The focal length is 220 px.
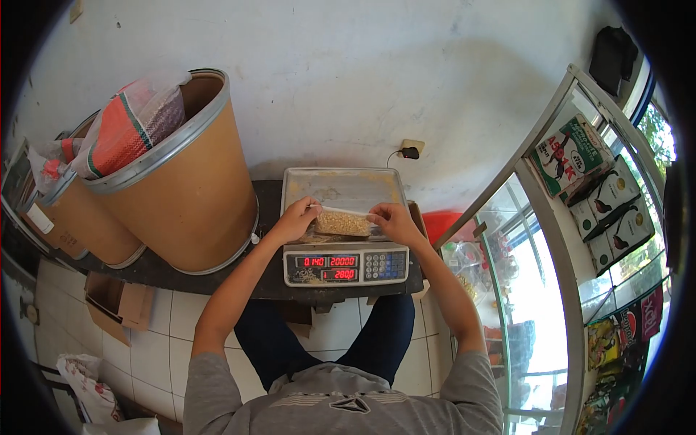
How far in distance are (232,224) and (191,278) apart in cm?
25.5

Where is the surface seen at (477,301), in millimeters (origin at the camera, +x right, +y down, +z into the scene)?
(559, 349, 747)

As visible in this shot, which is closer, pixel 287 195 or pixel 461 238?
pixel 287 195

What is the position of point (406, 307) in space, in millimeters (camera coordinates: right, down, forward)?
(217, 302, 686)

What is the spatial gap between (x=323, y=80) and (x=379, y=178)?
12.51 inches

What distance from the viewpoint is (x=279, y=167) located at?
29.78 inches

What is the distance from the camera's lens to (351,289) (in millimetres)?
578

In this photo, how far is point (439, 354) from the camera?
80.2cm

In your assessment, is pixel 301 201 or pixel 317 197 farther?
pixel 317 197

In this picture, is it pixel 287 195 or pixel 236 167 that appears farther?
pixel 287 195

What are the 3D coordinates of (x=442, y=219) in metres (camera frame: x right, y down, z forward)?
(0.524, 0.009, 1.087)

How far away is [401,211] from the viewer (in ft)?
1.505

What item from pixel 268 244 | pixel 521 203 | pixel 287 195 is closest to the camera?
pixel 268 244

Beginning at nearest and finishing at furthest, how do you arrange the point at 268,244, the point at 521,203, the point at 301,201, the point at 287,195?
1. the point at 268,244
2. the point at 301,201
3. the point at 287,195
4. the point at 521,203

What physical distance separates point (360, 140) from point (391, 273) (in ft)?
1.331

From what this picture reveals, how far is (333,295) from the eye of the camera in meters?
0.586

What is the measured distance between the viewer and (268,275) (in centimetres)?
53.8

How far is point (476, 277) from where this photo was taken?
2.794 feet

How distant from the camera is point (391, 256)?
22.39 inches

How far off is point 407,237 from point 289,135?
453mm

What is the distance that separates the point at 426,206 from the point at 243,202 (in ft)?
2.801

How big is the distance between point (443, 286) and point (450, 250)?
59.6cm

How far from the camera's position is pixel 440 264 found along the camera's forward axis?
41.2 centimetres
